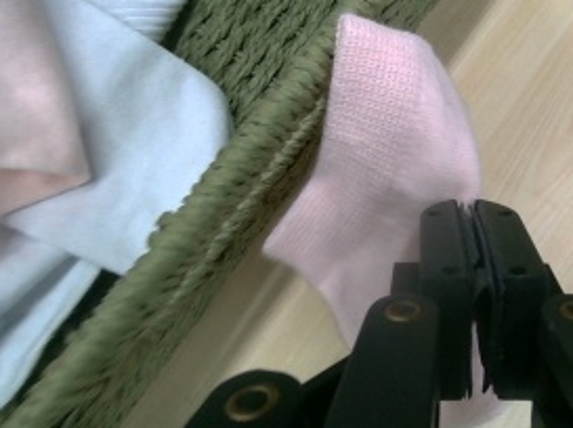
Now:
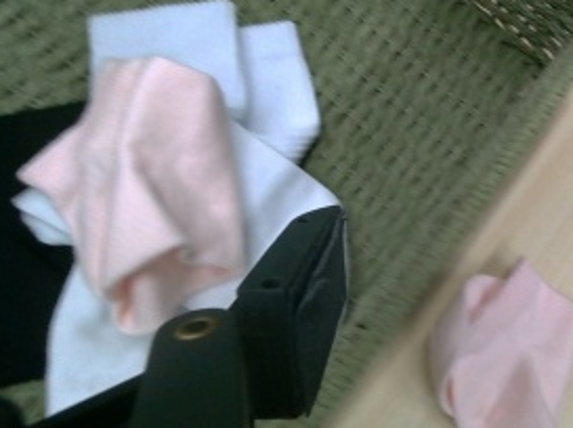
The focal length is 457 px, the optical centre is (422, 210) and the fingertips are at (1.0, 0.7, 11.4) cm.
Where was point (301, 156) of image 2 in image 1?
[161, 30]
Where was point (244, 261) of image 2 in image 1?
[85, 166]
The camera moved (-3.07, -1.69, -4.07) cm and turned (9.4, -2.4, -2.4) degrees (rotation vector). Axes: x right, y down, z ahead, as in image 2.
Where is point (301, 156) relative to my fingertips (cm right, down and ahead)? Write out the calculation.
Match in image 1: (161, 30)
Lens distortion: small
Corrected for the turn = (161, 30) rotated by (-9.4, 2.4, 2.4) degrees = (204, 105)
Parallax in x = 204 − 301 = -97 px
Pixels from centre = 204 − 422 = -218 px
Depth = (focal length × move right − pixels from centre × move ahead) / parallax = (457 × (-3.07) − (-218) × (-4.07)) / (-97) = (-1402.99 − 887.26) / (-97) = -2290.25 / (-97) = 23.6 cm
Right of the camera = (x − centre x) × depth / focal length = (301 − 422) × 23.6 / 457 = -6.2 cm
Down from the camera = (y − centre y) × depth / focal length = (156 − 210) × 23.6 / 457 = -2.8 cm
From the fingertips = (right, down, depth) − fingertips = (-6.2, -2.8, 23.6) − (1.0, 0.7, 11.4) = (-7.2, -3.5, 12.2) cm
Between the fingers? no
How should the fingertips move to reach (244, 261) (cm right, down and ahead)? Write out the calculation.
Match in image 1: (85, 166)
Lens distortion: small
Corrected for the turn = (85, 166) rotated by (-9.4, 2.4, 2.4) degrees = (116, 228)
Parallax in x = 116 − 244 = -128 px
Pixels from centre = 116 − 422 = -306 px
Depth = (focal length × move right − pixels from centre × move ahead) / parallax = (457 × (-3.07) − (-306) × (-4.07)) / (-128) = (-1402.99 − 1245.42) / (-128) = -2648.41 / (-128) = 20.7 cm
Right of the camera = (x − centre x) × depth / focal length = (244 − 422) × 20.7 / 457 = -8.1 cm
Down from the camera = (y − centre y) × depth / focal length = (261 − 210) × 20.7 / 457 = 2.3 cm
From the fingertips = (right, down, depth) − fingertips = (-8.1, 2.3, 20.7) − (1.0, 0.7, 11.4) = (-9.1, 1.6, 9.3) cm
Between the fingers? no
